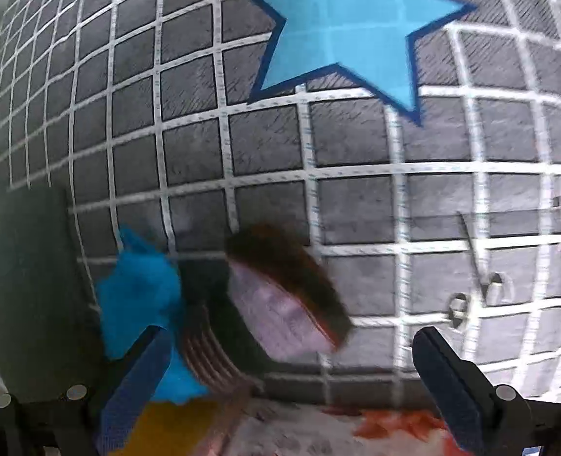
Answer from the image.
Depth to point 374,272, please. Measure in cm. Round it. Roughly 13cm
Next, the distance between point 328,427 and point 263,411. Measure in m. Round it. Roughly 0.04m
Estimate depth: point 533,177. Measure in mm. Roughly 104mm
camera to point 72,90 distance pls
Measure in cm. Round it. Roughly 17cm
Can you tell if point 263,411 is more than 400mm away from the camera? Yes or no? No
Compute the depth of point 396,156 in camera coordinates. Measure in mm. Roughly 122mm
